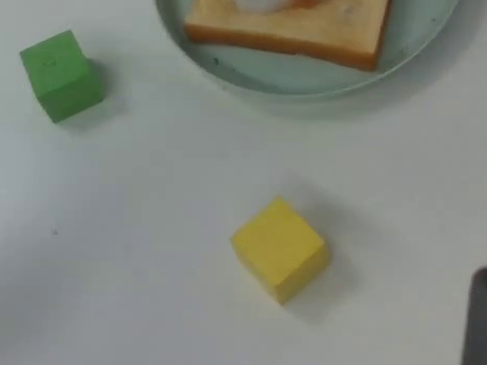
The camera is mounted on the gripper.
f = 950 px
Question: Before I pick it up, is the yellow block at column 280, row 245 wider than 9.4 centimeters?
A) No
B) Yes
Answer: A) No

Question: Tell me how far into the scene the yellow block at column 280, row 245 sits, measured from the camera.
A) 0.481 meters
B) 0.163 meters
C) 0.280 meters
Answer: A) 0.481 meters

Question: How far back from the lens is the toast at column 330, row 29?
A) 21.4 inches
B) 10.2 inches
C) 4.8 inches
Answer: A) 21.4 inches

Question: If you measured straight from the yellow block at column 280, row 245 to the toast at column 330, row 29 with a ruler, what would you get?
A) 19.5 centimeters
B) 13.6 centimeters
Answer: B) 13.6 centimeters

